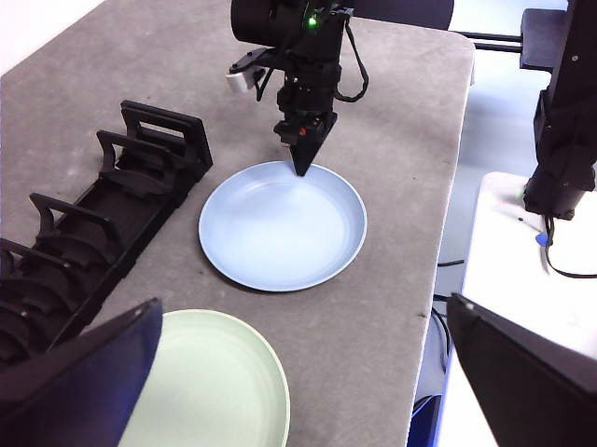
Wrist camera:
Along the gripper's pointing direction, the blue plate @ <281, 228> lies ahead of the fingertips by 37.4 cm.
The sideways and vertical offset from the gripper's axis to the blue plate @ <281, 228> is 3.1 cm to the left and 11.7 cm down.
